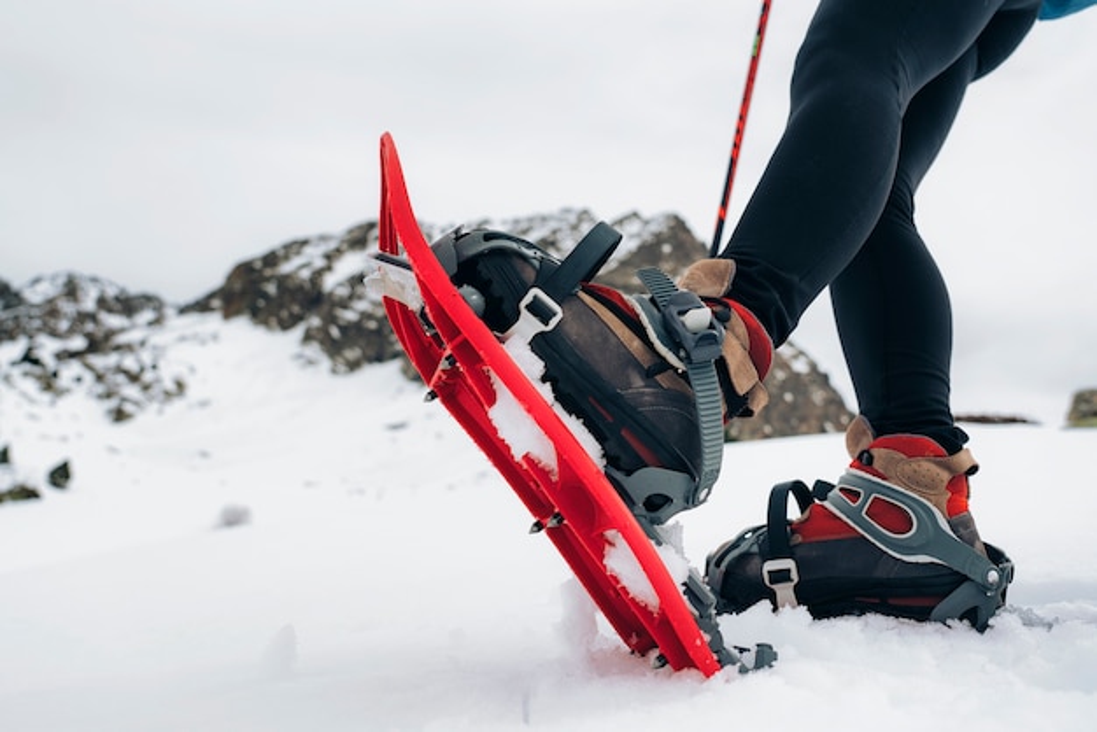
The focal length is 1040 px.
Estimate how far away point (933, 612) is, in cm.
99.5
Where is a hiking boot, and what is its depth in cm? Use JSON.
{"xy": [617, 358], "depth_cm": 84.9}
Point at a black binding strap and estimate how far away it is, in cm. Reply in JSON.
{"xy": [579, 263], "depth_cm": 84.7}
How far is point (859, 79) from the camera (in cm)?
93.6
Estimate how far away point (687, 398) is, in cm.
86.0
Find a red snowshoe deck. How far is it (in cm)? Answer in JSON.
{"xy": [533, 477], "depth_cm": 84.9}
